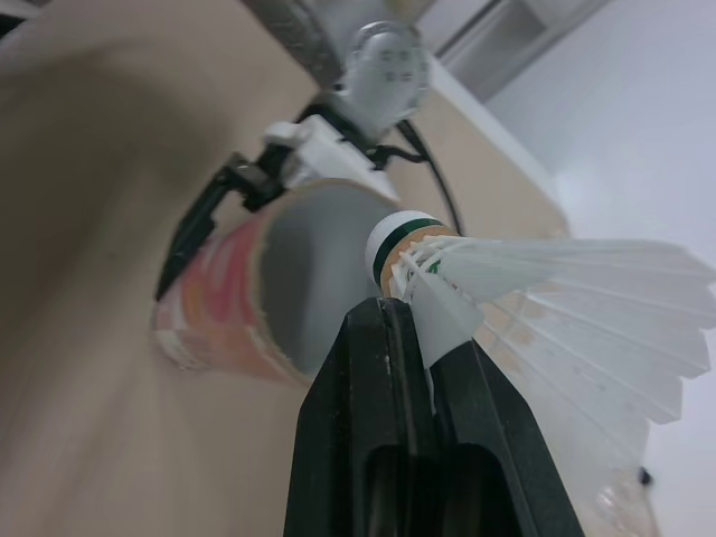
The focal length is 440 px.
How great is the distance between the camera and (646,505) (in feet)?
1.74

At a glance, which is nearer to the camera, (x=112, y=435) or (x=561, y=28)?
(x=112, y=435)

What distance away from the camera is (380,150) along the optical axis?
0.26 meters

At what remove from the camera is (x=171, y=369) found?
0.752 feet

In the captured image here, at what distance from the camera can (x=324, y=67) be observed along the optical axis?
257 mm

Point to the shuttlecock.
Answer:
(526, 292)

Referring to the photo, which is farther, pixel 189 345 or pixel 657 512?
pixel 657 512

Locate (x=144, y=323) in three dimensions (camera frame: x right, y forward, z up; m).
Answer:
(-0.113, 0.231, -0.029)

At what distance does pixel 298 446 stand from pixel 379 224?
0.07 meters

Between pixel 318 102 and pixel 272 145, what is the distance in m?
0.04

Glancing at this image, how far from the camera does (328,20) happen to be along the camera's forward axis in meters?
0.24

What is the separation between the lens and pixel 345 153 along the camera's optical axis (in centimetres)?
23.0

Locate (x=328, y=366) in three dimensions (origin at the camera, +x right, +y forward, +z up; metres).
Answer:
(-0.005, 0.070, -0.016)

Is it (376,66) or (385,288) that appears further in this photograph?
(376,66)

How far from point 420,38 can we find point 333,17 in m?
0.05

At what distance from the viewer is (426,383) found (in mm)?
65

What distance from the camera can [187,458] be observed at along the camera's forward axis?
0.705 ft

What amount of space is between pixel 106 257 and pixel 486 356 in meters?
0.23
